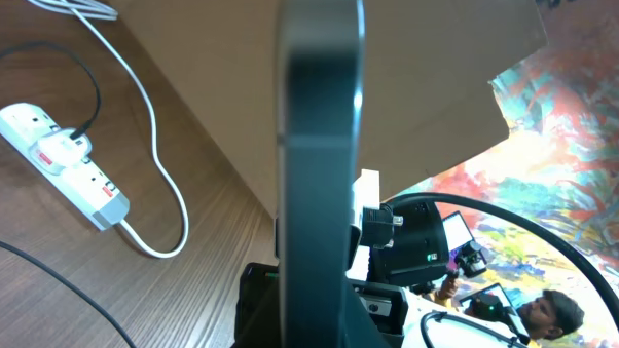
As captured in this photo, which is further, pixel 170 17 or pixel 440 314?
pixel 170 17

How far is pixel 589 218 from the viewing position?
7.473 ft

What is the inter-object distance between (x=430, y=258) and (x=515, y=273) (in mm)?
2828

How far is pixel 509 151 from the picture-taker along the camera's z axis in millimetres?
2179

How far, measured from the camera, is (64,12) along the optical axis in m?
0.632

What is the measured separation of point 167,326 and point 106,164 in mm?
281

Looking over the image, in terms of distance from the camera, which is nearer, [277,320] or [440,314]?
[277,320]

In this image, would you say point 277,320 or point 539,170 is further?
point 539,170

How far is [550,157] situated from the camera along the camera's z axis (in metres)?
2.167

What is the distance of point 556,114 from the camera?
206.7 centimetres

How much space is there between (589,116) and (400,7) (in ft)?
6.699

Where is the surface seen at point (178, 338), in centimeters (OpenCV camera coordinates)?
(-20.3, 25.4, 51.2)

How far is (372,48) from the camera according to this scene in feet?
2.448

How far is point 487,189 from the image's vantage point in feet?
7.454

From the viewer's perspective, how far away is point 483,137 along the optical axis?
0.802 m

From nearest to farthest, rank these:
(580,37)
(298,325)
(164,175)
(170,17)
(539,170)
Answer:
(298,325) < (164,175) < (170,17) < (580,37) < (539,170)

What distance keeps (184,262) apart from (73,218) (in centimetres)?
19.7

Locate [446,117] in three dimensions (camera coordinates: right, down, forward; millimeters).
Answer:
(327, -135, 793)

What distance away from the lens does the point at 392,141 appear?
2.726 feet

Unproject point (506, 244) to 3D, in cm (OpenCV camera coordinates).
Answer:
(146.7, 52.9, 246.3)

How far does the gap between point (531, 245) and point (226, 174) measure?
2495mm

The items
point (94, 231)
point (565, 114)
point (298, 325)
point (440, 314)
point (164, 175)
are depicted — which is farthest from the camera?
point (565, 114)

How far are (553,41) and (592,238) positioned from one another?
1.425 m
